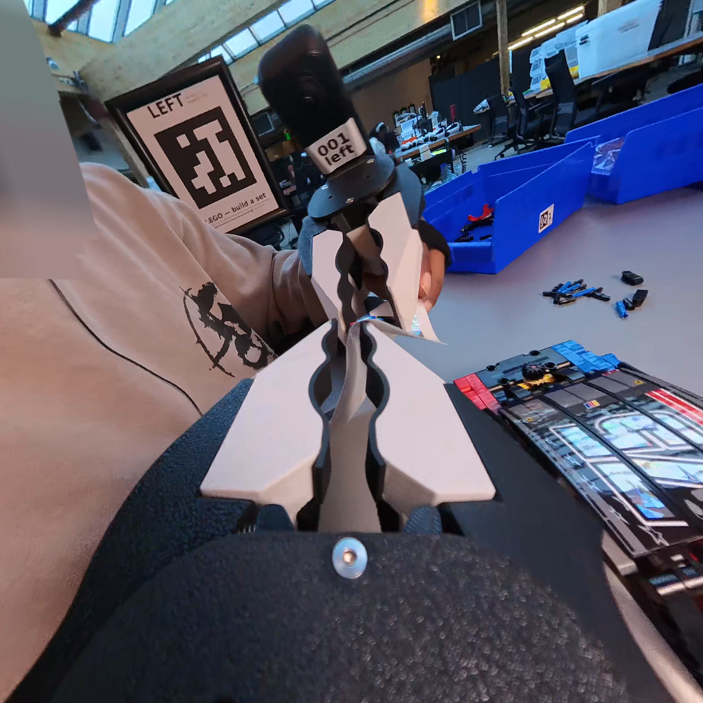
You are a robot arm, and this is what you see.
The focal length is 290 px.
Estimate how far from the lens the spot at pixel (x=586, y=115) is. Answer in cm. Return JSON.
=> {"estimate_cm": 249.6}
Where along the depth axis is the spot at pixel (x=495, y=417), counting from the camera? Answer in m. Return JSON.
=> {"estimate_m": 0.168}
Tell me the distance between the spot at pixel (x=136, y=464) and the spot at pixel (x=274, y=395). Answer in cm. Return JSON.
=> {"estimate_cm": 18.3}
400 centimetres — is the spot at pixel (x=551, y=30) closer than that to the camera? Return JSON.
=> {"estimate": false}
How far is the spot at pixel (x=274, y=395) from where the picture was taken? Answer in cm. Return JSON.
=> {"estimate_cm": 8.9}
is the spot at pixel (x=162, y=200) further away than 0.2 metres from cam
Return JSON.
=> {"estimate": true}
